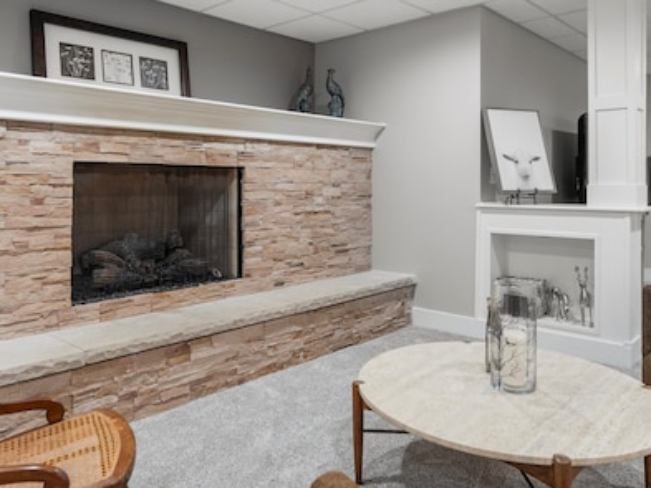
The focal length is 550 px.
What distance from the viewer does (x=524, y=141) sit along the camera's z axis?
14.0 ft

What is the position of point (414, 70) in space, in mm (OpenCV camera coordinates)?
(725, -1419, 4353)

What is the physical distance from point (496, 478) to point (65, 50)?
128 inches

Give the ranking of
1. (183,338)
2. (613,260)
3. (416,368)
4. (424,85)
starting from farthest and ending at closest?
(424,85), (613,260), (183,338), (416,368)

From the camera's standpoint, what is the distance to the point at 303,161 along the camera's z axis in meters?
4.26

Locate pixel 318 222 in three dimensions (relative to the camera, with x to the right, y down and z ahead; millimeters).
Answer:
(-58, -184, 4413)

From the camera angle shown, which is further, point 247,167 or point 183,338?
point 247,167

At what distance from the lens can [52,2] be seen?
3199 mm

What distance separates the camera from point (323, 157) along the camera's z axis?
4389 millimetres

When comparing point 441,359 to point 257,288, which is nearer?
point 441,359

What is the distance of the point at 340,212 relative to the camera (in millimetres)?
4567

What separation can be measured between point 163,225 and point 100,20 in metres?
1.43

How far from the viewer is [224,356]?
3.18m

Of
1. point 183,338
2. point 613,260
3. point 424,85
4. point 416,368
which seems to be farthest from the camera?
point 424,85

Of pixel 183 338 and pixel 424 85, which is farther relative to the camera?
pixel 424 85

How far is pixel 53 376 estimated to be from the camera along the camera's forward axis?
2488 millimetres

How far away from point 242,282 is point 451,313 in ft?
5.41

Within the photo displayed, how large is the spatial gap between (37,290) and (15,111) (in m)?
0.93

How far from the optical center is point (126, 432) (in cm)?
168

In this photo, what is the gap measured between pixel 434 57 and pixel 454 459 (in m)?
3.01

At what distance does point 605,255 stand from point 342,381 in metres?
1.88

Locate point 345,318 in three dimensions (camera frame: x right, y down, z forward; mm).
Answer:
(136, 516, 3984)

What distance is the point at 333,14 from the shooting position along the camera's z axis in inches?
161
